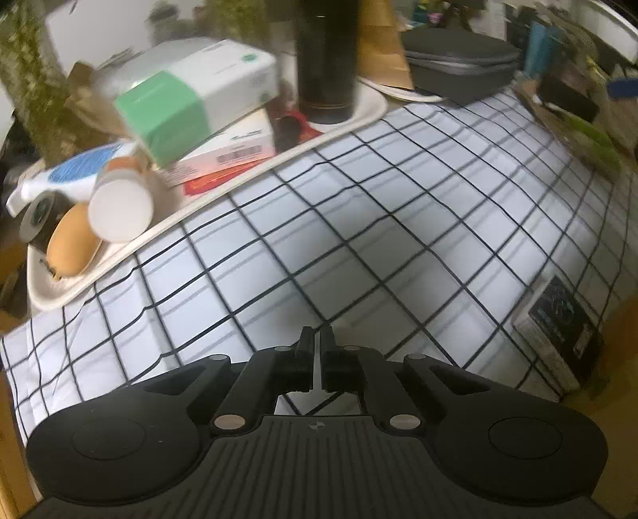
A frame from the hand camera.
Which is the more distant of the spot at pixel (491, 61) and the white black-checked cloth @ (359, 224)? spot at pixel (491, 61)
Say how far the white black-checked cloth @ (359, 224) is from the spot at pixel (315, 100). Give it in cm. 15.1
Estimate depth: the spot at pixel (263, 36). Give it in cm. 28.3
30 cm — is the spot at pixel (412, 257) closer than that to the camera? Yes
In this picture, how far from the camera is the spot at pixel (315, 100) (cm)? 27.0
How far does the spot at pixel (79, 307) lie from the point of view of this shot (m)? 0.184
